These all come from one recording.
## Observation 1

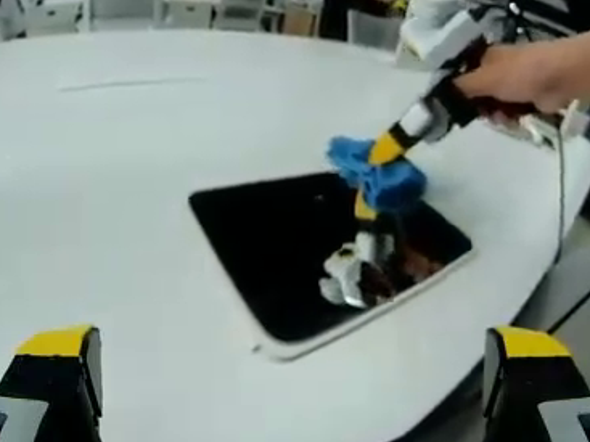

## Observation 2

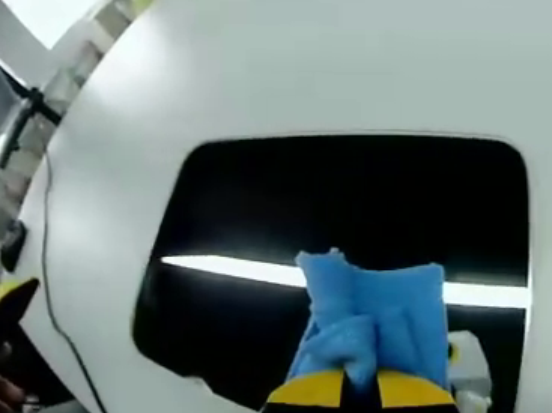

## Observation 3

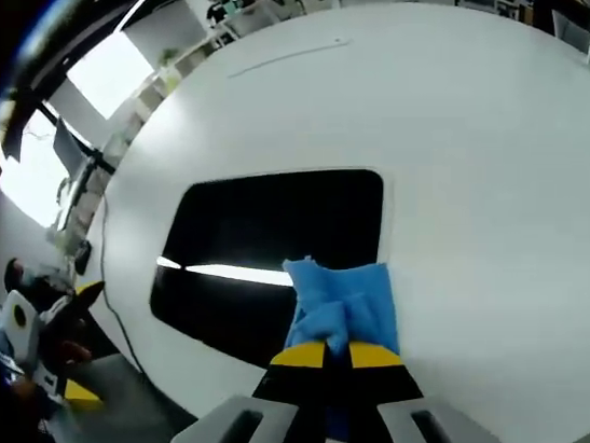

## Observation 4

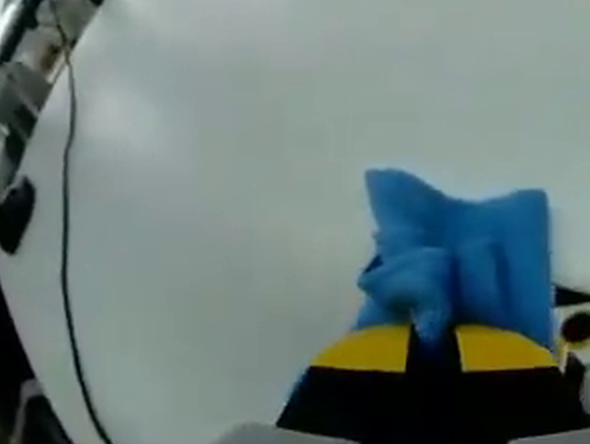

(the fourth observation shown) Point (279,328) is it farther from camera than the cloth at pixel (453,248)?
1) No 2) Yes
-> 2)
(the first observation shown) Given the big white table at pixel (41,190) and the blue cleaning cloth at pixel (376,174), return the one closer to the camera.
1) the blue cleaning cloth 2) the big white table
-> 2)
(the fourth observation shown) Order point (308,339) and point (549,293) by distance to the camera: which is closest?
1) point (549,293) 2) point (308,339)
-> 1)
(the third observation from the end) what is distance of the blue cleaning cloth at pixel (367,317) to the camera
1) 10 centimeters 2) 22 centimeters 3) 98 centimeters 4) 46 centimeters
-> 1)
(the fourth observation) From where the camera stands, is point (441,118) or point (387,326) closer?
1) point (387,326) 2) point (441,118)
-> 1)
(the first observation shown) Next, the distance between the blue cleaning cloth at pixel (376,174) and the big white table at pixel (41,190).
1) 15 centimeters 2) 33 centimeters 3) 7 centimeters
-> 2)
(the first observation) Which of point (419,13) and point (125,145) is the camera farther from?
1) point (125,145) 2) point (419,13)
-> 1)
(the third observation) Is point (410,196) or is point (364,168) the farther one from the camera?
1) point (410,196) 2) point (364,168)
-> 2)
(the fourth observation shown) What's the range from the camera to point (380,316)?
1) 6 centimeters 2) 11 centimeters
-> 2)
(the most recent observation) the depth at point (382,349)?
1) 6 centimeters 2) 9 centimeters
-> 2)
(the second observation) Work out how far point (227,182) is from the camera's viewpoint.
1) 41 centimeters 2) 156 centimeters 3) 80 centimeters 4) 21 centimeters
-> 4)
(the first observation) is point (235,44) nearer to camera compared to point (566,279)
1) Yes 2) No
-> 2)
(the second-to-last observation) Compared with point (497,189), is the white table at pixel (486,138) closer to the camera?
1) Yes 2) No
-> 2)
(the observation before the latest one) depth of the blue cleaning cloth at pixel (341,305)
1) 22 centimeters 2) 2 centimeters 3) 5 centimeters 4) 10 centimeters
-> 4)
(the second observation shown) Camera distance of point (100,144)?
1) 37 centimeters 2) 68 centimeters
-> 1)
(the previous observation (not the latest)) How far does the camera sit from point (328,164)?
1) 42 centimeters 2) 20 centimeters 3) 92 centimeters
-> 2)
